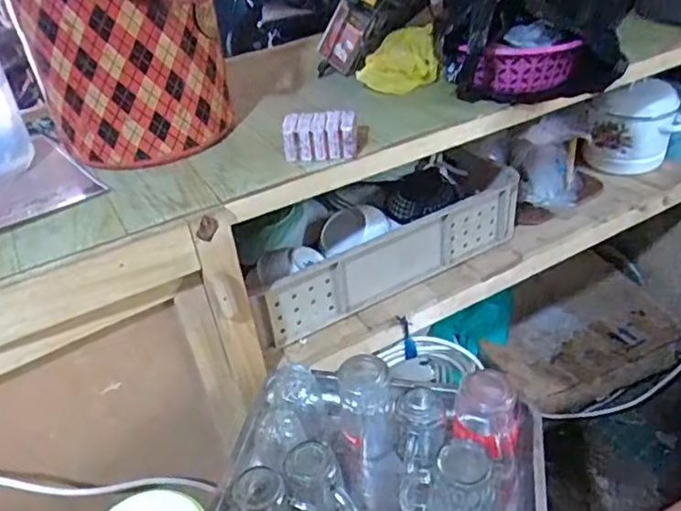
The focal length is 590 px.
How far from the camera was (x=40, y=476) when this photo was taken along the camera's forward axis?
0.836 metres

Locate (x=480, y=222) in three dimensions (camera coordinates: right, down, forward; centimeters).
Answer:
(26.6, -6.4, 112.9)

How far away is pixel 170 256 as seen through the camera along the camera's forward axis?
2.490 ft

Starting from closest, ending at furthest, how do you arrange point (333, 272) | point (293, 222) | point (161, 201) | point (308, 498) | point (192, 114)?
point (308, 498)
point (161, 201)
point (192, 114)
point (333, 272)
point (293, 222)

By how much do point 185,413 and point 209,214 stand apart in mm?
350

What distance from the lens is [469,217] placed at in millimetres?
1103

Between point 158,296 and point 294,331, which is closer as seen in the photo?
point 158,296

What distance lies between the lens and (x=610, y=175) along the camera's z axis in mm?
1346

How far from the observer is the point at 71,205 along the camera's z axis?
0.805 meters

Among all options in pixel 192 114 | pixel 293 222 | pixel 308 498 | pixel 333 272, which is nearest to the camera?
pixel 308 498

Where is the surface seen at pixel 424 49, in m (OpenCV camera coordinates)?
(0.146, -0.358, 1.033)

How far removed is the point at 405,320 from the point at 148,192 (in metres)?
0.491

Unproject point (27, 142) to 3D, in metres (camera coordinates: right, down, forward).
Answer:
(-0.483, -0.175, 0.917)

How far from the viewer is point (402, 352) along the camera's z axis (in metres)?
1.096

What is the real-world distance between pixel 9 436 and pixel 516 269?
89.2 cm

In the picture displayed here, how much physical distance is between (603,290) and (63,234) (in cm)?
151.0

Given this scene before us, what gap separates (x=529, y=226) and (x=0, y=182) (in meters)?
0.948

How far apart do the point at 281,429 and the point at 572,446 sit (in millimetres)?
1069

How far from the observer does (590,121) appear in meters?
1.274

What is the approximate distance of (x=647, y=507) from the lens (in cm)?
149.8

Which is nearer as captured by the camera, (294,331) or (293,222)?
(294,331)

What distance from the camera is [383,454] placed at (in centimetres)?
79.4

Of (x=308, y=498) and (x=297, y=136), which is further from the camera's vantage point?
(x=297, y=136)
